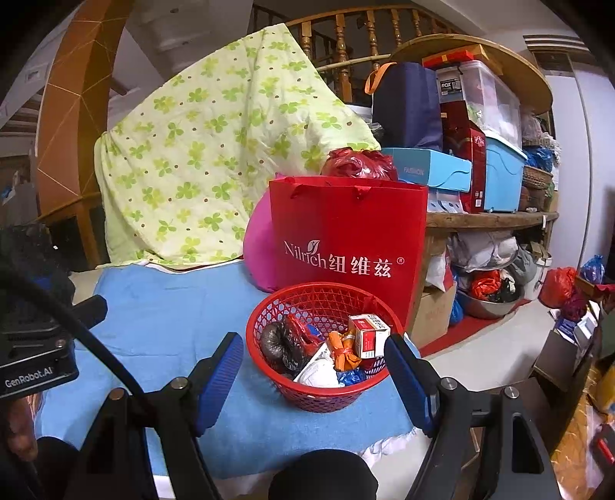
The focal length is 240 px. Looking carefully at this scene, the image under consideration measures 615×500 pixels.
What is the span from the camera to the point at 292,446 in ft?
0.95

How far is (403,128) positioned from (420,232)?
48.5 cm

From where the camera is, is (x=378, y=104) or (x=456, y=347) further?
(x=456, y=347)

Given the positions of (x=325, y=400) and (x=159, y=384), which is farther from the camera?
(x=159, y=384)

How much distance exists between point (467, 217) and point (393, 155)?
32.5cm

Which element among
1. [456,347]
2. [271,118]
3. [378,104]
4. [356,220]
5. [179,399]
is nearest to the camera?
[179,399]

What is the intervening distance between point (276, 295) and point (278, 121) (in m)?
0.75

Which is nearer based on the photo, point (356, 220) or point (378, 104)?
point (356, 220)

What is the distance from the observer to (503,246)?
93.1 centimetres

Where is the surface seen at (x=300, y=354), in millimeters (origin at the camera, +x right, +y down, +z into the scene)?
(-16, 124, 341)

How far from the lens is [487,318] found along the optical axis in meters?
1.07

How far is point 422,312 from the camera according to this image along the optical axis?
905 millimetres

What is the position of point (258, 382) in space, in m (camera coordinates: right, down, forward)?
(-0.098, 0.206, 0.397)

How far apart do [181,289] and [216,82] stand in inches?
43.12

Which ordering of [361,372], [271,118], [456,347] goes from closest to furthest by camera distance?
[361,372] → [271,118] → [456,347]

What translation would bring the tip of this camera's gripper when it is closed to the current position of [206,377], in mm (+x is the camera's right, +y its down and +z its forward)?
(-43, 6, -48)

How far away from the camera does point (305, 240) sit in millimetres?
483

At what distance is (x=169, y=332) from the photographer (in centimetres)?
51.7

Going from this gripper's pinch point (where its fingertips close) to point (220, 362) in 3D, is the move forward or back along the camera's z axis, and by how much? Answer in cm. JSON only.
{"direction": "back", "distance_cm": 3.6}

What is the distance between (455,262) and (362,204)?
0.95 m

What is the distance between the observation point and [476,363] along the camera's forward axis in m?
0.86

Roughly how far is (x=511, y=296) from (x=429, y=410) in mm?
1470

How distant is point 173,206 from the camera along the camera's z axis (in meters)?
1.02

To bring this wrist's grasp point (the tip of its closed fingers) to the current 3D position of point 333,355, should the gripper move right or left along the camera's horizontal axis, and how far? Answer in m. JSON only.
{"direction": "right", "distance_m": 0.033}

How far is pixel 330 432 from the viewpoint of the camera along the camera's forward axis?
1.045 feet

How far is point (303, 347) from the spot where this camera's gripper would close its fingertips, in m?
0.24

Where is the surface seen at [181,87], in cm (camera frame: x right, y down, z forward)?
(-70.8, -99.8, 84.4)
